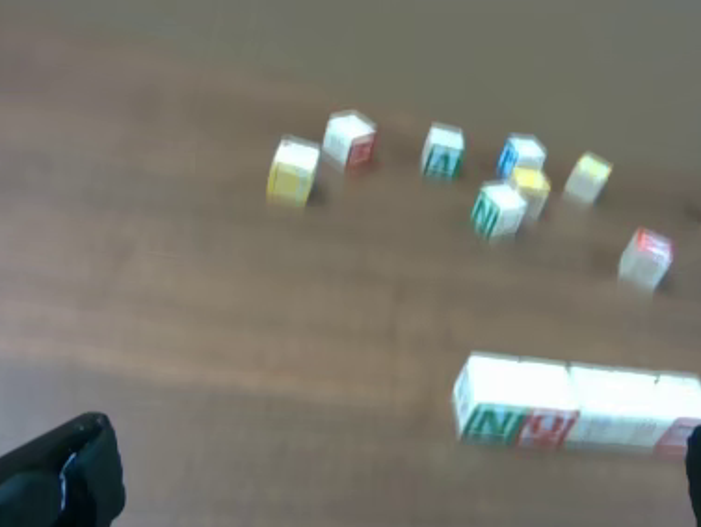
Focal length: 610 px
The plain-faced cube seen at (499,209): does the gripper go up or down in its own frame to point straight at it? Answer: Down.
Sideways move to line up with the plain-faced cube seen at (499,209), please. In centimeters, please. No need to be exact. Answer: Right 6 centimeters.
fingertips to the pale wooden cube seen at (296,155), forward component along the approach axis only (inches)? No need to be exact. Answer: About 14 inches.
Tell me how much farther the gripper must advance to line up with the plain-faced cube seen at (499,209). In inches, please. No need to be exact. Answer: About 14 inches.
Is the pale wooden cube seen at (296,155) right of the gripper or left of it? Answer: Left.
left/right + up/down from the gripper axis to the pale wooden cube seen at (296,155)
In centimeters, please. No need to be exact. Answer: Left 9 centimeters, down 7 centimeters.
